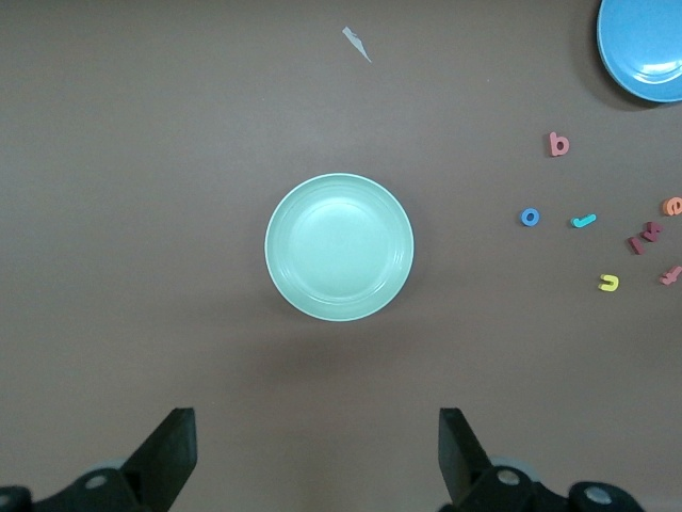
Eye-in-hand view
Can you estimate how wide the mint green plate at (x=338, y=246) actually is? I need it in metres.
around 0.197 metres

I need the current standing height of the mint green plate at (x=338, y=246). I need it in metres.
around 0.021 metres

